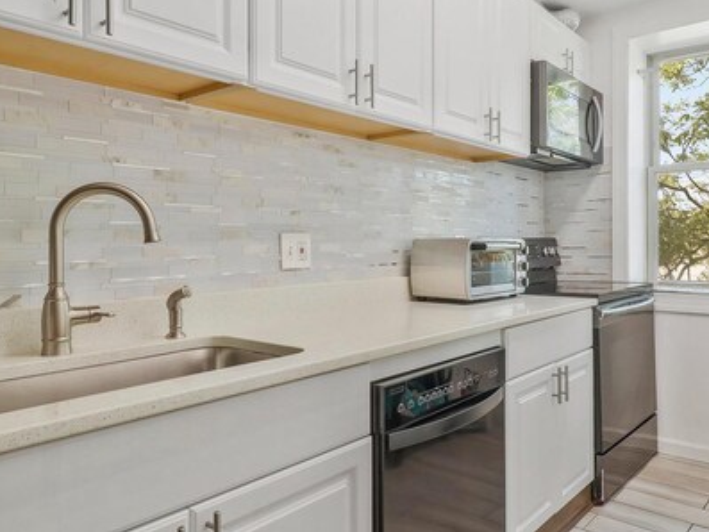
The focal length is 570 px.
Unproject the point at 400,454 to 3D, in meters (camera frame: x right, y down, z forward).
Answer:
(0.12, 0.47, 1.41)

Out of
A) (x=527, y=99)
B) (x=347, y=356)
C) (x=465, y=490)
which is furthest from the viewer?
(x=527, y=99)

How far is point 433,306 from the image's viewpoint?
221cm

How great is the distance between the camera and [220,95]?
5.39 feet

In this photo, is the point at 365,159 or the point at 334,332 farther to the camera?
the point at 365,159

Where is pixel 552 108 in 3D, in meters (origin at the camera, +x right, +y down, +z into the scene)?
(0.96, -0.77, 2.63)

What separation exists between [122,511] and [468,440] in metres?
0.96

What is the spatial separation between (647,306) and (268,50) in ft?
7.51

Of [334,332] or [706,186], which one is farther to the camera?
[706,186]

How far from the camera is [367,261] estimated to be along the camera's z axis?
2.25 meters

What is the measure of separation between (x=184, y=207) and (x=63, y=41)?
568 mm

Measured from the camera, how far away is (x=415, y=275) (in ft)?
7.78

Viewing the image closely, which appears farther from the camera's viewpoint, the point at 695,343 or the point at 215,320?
the point at 695,343

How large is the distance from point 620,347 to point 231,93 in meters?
2.01

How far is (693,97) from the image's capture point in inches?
118

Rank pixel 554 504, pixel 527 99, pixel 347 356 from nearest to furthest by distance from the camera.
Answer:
pixel 347 356 < pixel 554 504 < pixel 527 99

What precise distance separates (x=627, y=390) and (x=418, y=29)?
190 centimetres

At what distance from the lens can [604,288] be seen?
2.67 metres

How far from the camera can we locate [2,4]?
1.16 m

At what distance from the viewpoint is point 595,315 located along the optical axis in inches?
91.7

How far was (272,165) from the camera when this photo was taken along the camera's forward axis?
194 centimetres

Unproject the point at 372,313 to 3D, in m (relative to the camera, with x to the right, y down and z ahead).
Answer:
(0.07, 0.17, 2.07)

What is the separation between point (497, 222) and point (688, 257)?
116 cm
